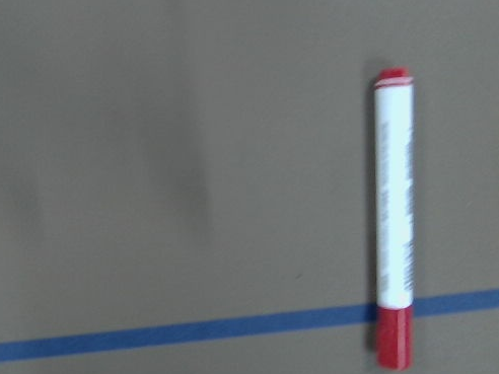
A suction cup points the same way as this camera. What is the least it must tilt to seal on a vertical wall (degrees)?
81
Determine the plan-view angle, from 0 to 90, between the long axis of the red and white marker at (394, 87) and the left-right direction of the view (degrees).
88
